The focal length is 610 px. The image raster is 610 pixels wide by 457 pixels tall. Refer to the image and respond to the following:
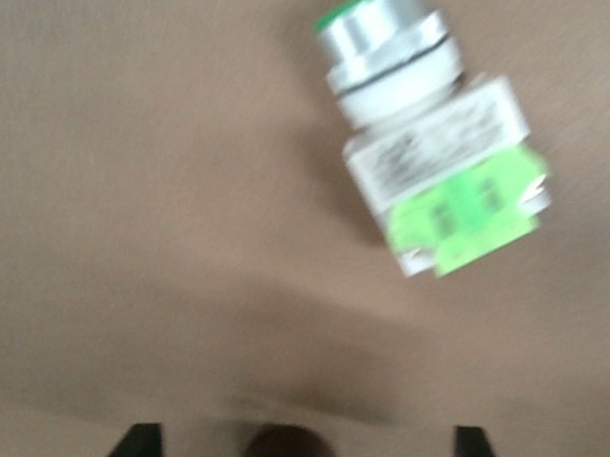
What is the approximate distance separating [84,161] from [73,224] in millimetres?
17

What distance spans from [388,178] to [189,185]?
0.060 m

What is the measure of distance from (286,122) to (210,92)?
2.0 cm

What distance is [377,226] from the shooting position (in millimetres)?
162

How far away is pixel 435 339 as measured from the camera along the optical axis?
6.68 inches

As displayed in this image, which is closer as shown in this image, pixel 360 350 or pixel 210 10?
pixel 210 10

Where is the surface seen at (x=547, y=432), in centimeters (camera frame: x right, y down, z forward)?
(7.2, 6.1, 17.6)

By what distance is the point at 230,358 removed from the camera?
0.567 feet

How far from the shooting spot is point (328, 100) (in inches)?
6.04

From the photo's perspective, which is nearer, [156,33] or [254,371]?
[156,33]

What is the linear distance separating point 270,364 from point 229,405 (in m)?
0.018

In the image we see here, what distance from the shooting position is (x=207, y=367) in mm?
174

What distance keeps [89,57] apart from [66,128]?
0.73 inches

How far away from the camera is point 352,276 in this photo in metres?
0.165

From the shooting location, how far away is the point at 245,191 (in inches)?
6.31

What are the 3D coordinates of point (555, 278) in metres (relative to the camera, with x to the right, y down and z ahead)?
(0.069, 0.014, 0.164)

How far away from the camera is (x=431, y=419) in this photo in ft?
0.578

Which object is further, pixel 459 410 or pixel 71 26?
pixel 459 410

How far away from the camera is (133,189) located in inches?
6.34

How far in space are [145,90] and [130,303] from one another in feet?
0.187

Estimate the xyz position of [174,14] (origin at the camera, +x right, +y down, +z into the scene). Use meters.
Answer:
(-0.031, -0.051, 0.150)
